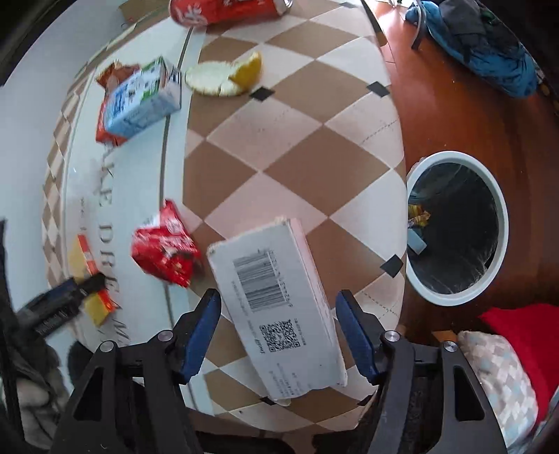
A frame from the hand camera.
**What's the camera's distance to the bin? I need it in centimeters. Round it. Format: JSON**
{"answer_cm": 27}

